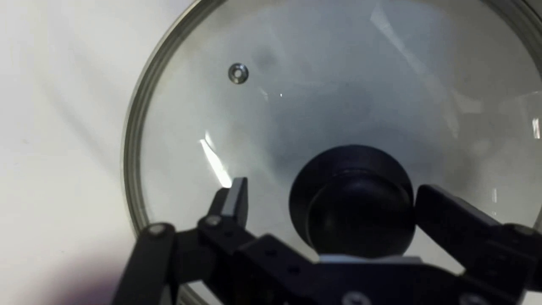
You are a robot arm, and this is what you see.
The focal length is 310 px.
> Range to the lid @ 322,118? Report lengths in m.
0.177 meters
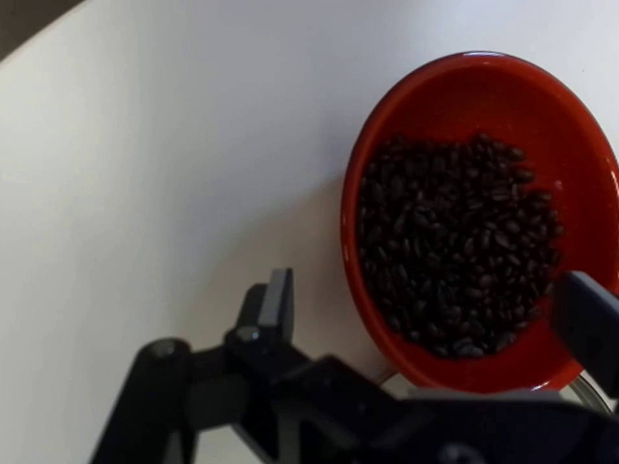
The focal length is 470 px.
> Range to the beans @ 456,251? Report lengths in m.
0.250 meters
